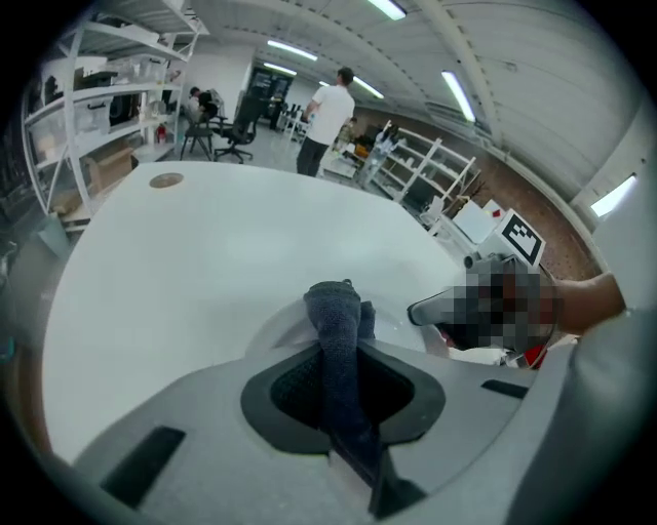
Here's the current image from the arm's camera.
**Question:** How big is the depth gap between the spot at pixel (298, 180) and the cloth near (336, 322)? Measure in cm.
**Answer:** 23.8

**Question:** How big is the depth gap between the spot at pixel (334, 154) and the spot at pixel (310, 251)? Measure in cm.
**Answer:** 335.6

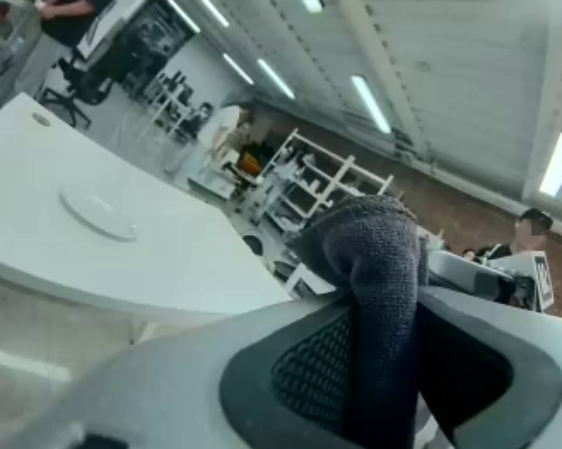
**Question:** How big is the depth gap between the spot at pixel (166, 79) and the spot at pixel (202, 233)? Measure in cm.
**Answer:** 458.7

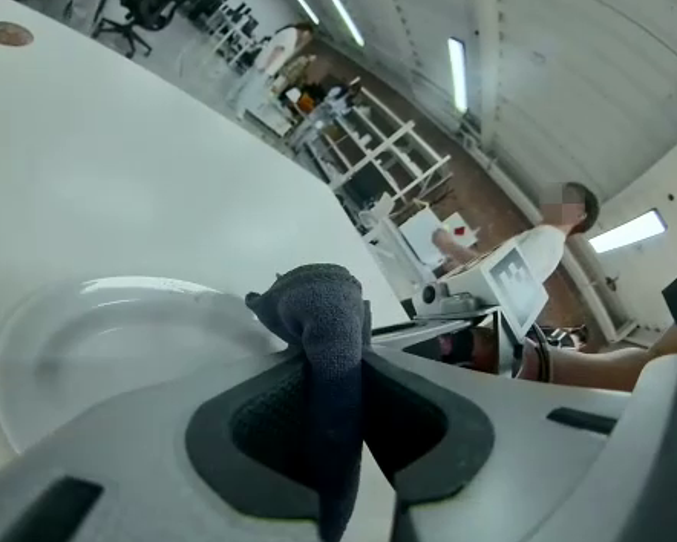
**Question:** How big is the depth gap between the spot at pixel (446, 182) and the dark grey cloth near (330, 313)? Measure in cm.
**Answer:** 393.9

